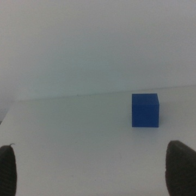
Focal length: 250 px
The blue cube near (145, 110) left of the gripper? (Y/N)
N
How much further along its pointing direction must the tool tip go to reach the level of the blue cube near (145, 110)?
About 12.9 in
